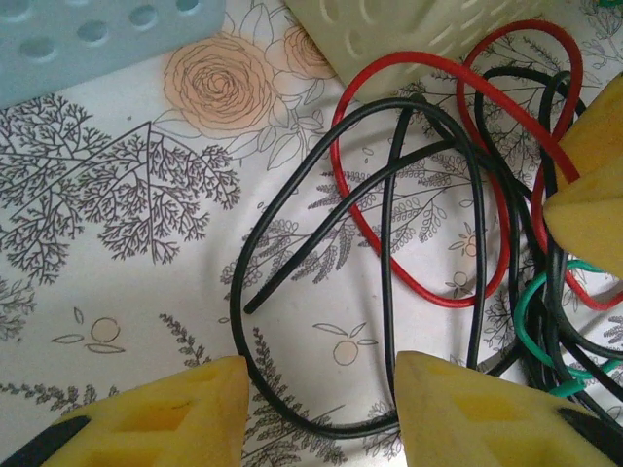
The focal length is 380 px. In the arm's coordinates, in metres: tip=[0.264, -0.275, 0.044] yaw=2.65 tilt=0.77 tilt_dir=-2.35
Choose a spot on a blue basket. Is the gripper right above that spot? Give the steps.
Blue basket: pixel (59, 44)
Spot straight below the gripper: (298, 366)
Error right in the picture ≈ -0.072 m
Error up in the picture ≈ 0.086 m
Picture right, in the arm's axes = (cos(yaw), sin(yaw)) = (cos(2.65), sin(2.65)) = (-0.882, 0.472)
Picture up, in the arm's axes = (-sin(yaw), cos(yaw)) = (-0.472, -0.882)
Move = error right · picture right + error up · picture up = -0.072 · (-0.882, 0.472) + 0.086 · (-0.472, -0.882) = (0.023, -0.110) m
Goal = tip + move = (0.264, -0.275) + (0.023, -0.110) = (0.287, -0.385) m
Distance to move = √(0.023² + (-0.110)²) = 0.112 m
Lined up (within 0.02 m)? 0.112 ≥ 0.02, so no
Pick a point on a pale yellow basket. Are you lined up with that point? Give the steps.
Pale yellow basket: pixel (353, 31)
Spot straight below the gripper: (298, 366)
Error right in the picture ≈ 0.012 m
Error up in the picture ≈ 0.105 m
Picture right, in the arm's axes = (cos(yaw), sin(yaw)) = (cos(2.65), sin(2.65)) = (-0.882, 0.472)
Picture up, in the arm's axes = (-sin(yaw), cos(yaw)) = (-0.472, -0.882)
Move = error right · picture right + error up · picture up = 0.012 · (-0.882, 0.472) + 0.105 · (-0.472, -0.882) = (-0.060, -0.087) m
Goal = tip + move = (0.264, -0.275) + (-0.060, -0.087) = (0.204, -0.362) m
Distance to move = √((-0.060)² + (-0.087)²) = 0.106 m
Lined up (within 0.02 m)? 0.106 ≥ 0.02, so no
